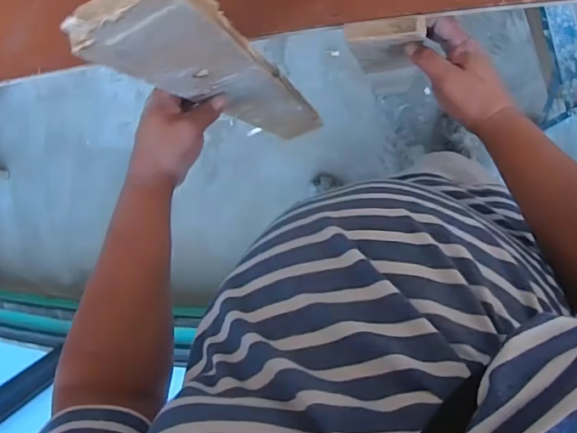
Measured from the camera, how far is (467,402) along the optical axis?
0.794 feet

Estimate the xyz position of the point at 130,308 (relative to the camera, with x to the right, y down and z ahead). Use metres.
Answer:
(-0.140, 0.086, 0.449)

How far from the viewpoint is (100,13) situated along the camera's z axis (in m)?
0.267

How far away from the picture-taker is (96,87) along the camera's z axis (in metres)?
1.389

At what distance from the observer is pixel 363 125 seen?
1.313 meters

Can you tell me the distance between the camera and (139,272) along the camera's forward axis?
1.512ft

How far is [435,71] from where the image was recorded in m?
0.464

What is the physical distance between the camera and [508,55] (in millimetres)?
1228

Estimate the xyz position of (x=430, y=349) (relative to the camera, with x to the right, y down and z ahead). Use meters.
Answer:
(0.078, 0.076, 0.278)

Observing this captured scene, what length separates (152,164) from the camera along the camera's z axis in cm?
47.0

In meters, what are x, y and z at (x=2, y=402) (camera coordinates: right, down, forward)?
(-0.691, 0.488, 1.086)

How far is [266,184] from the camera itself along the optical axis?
4.480 ft
